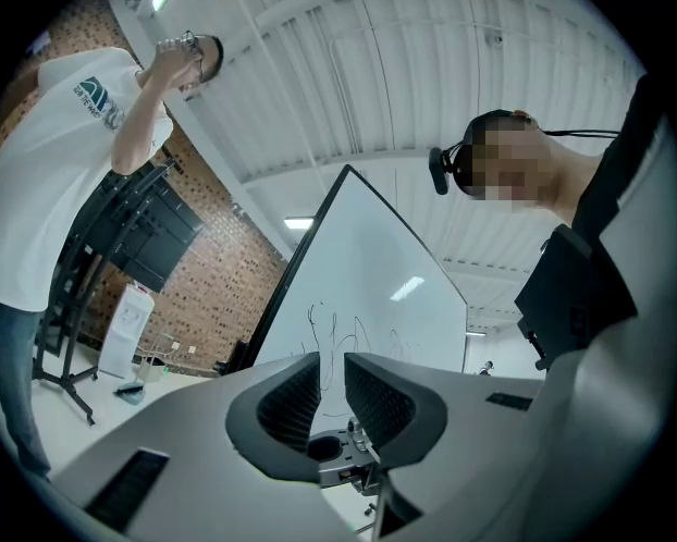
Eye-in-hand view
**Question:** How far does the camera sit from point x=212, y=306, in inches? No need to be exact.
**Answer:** 76 inches

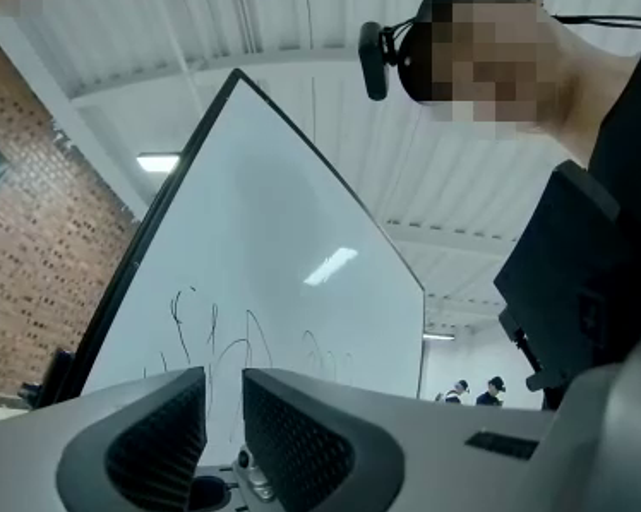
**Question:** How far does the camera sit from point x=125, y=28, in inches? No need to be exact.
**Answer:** 41 inches

